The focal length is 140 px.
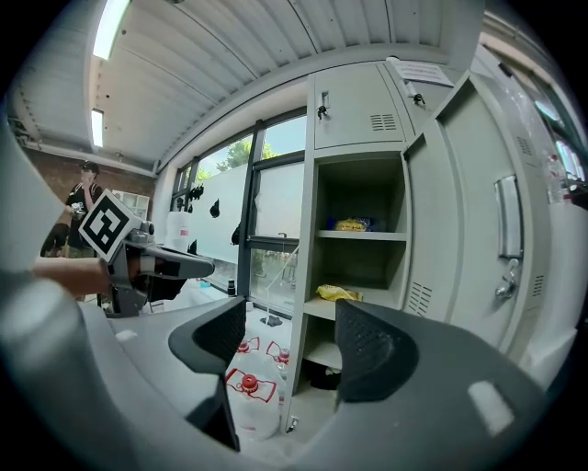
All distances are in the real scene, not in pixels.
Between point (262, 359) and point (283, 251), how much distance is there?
31.93 inches

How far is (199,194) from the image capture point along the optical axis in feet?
6.83

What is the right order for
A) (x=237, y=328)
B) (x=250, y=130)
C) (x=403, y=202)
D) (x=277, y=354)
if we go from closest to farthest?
(x=237, y=328) < (x=403, y=202) < (x=277, y=354) < (x=250, y=130)

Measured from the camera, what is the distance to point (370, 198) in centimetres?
64.8

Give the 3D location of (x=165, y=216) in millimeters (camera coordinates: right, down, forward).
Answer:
(-2971, -351, 2599)

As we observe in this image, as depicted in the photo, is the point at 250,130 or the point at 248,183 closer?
the point at 248,183

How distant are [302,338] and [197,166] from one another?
3.15 meters

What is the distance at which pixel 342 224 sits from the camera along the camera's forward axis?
1.394 feet

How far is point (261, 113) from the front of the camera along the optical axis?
1375 mm

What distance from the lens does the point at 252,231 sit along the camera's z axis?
142.6 cm

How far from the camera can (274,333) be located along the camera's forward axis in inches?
36.20

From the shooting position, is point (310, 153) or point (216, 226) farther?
point (216, 226)

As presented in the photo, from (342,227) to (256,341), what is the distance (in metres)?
0.82

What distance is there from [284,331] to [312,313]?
826mm

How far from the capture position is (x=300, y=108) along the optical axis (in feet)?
4.23

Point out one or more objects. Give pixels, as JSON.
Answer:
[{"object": "person", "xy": [81, 207]}]

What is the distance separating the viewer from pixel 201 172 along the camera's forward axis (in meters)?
2.18

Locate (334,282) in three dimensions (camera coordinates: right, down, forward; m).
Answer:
(0.188, 0.225, 0.572)
